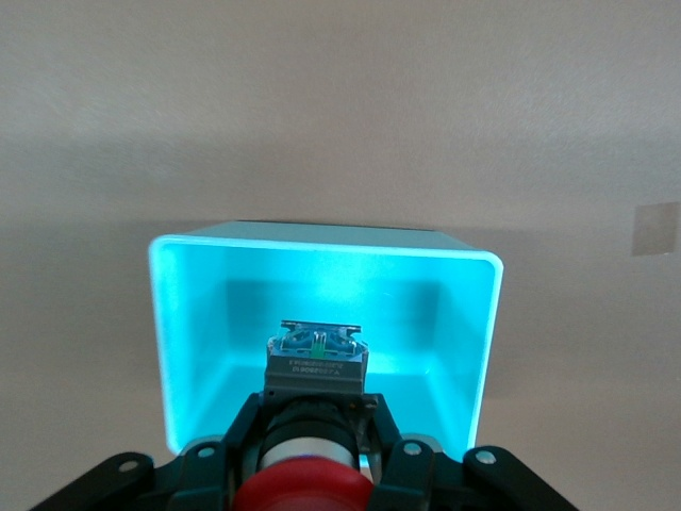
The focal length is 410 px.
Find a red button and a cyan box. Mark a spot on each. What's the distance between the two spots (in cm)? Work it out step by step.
Red button: pixel (303, 484), depth ≈ 9.6 cm
Cyan box: pixel (468, 352), depth ≈ 19.4 cm
Difference across the image ≈ 6.9 cm
Depth difference = 19.4 - 9.6 = 9.8 cm
Total distance = sqrt(difference across the image^2 + depth difference^2) = sqrt(6.9^2 + 9.8^2) = 12.0 cm
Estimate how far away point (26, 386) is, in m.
0.270
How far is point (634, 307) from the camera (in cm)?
24.5
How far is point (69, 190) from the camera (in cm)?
23.3
